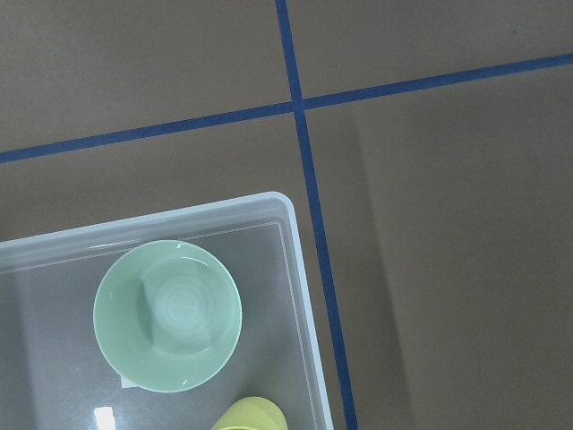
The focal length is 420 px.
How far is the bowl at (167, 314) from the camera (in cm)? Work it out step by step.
Physical size ~ 12.5 cm
Edges: (167, 240), (167, 392)
Size in the image = 392 - 240 = 152 px
Distance = focal length * physical size / size in the image = 420 * 12.5 / 152 = 34.5 cm
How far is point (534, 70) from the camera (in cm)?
37.0
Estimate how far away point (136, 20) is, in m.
0.386
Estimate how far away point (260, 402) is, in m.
0.348
